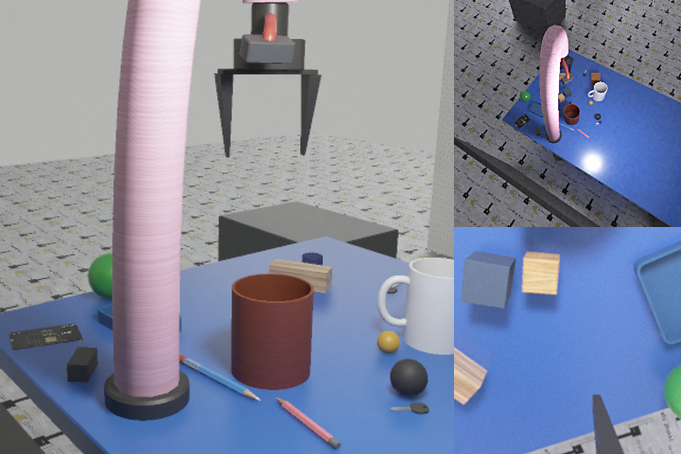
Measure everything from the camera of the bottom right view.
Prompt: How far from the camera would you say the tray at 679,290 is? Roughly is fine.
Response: 36 cm

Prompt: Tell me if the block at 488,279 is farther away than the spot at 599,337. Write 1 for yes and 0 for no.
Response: 0

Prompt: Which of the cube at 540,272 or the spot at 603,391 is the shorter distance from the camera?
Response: The cube at 540,272

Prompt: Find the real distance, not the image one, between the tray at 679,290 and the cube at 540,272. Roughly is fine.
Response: 16 cm

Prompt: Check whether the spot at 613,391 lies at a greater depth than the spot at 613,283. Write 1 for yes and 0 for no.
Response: 1

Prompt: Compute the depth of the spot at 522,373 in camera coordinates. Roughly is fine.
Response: 41 cm

